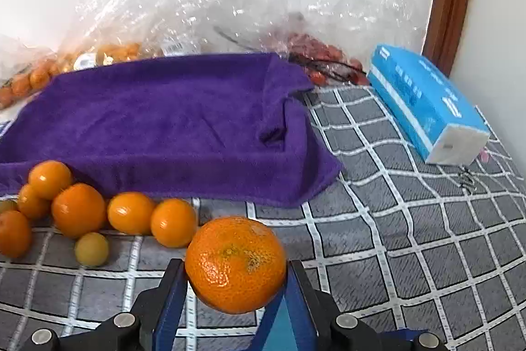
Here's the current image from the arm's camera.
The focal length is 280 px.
Measured in real life, the narrower of the large orange at (236, 259) and the blue tissue pack is the large orange.
The side of the image the blue tissue pack must move toward to reach the large orange at (236, 259) is the left.
compared to the purple towel at (205, 126), the blue tissue pack is more to the right in this shot.
the large orange at (236, 259) is the destination; in depth from the camera, the purple towel at (205, 126) goes closer
